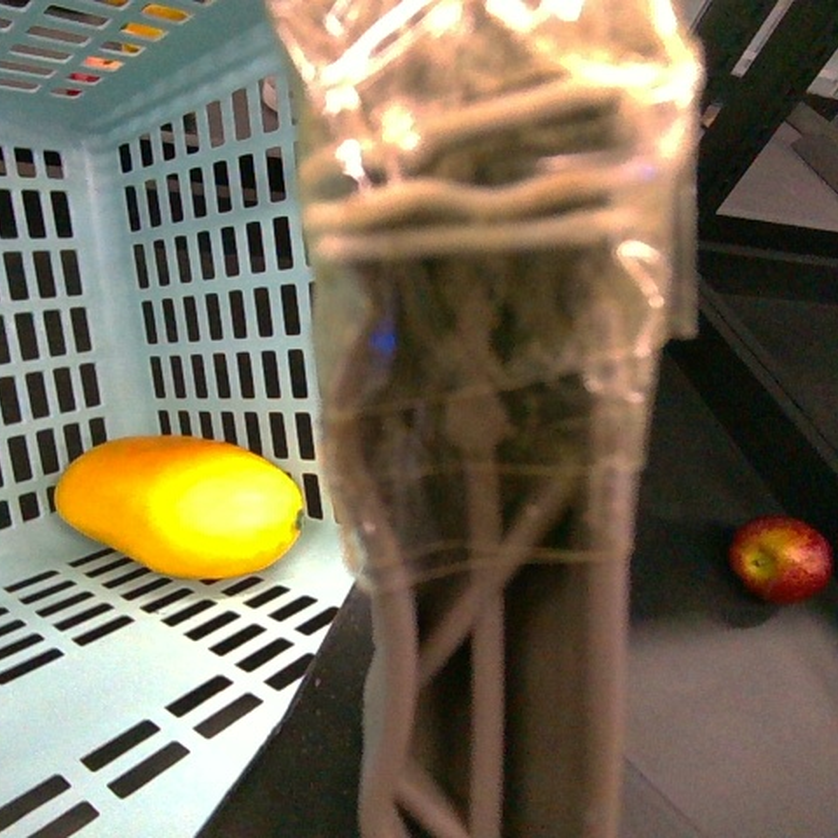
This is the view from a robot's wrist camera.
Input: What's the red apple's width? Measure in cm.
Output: 9.0 cm
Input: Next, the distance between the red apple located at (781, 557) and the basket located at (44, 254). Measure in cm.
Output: 67.8 cm
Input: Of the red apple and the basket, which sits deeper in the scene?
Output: the red apple
